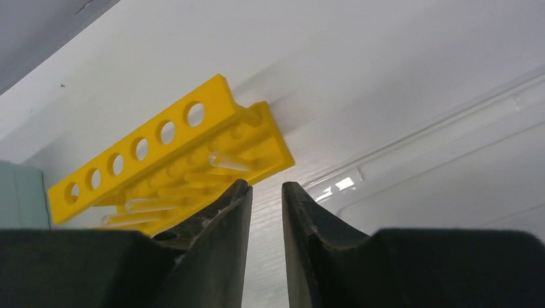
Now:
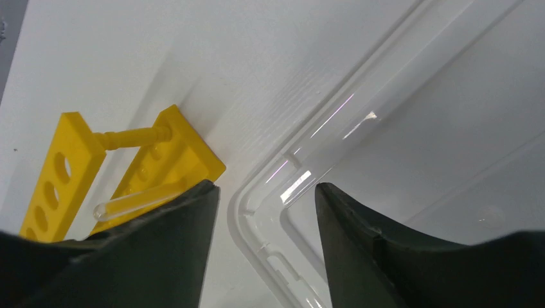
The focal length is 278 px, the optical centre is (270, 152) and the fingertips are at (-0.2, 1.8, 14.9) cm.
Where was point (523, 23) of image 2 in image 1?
out of view
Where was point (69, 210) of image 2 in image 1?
[178, 149]
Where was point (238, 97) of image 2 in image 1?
[327, 114]
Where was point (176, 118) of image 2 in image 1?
[266, 111]
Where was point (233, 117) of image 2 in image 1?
[317, 127]
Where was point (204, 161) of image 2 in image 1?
[282, 151]
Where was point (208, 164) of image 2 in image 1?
[284, 155]
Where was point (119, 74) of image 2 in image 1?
[220, 61]
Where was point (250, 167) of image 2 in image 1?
[320, 169]
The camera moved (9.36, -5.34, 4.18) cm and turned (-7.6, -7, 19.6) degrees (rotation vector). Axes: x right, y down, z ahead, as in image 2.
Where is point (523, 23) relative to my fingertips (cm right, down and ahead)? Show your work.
Match in image 1: out of view, so can't triangulate
Estimated depth ≈ 13.4 cm
Right of the camera = (x − centre x) × depth / focal length = (523 − 270) × 13.4 / 278 = 12.2 cm
Down from the camera = (y − centre y) × depth / focal length = (23 − 152) × 13.4 / 278 = -6.2 cm
Offset = (right, down, depth) − fingertips = (12.2, -6.2, 13.4) − (-0.2, 1.8, 14.9) = (12.4, -8.0, -1.5) cm
Between the fingers? no
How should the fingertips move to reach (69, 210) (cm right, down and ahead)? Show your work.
Match in image 1: (178, 149)
Lens distortion: small
With the camera's turn undone = (178, 149) rotated by (7.6, 7, -19.6) degrees = (212, 138)
Disparity in x = 212 − 69 = 143 px
Pixels from centre = 212 − 270 = -58 px
Depth = (focal length × move right − pixels from centre × move ahead) / disparity = (278 × 9.36 − (-58) × 4.18) / 143 = (2602.08 − (-242.44)) / 143 = 2844.52 / 143 = 19.9 cm
Right of the camera ≈ -14.6 cm
Down from the camera ≈ 4.2 cm
Offset = (right, down, depth) − fingertips = (-14.6, 4.2, 19.9) − (-0.2, 1.8, 14.9) = (-14.4, 2.4, 5.0) cm
Between the fingers? no
